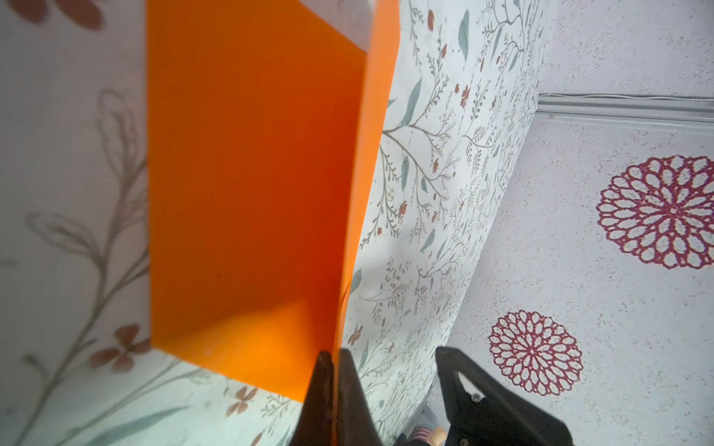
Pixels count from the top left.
nearer the camera? point (379, 135) or point (542, 280)
point (379, 135)
Estimate how far from the lens point (602, 85) is. (Unit: inches) Round it.
20
What is the direct line distance between point (519, 248) and point (467, 335)? (Unit: inches) Round it.
10
how far away is point (602, 85) from point (622, 164)
(Unit: inches) Round it.
6
How far apart, point to point, are point (451, 35) and point (379, 135)? (Unit: inches) Round it.
4
What's the camera's distance to point (519, 248)? (Unit: inches) Round it.
25
Give me the range from the camera to point (467, 335). (Unit: inches) Round it.
26
I want to know how far point (622, 164) is from the camera. (Unit: inches) Round it.
21
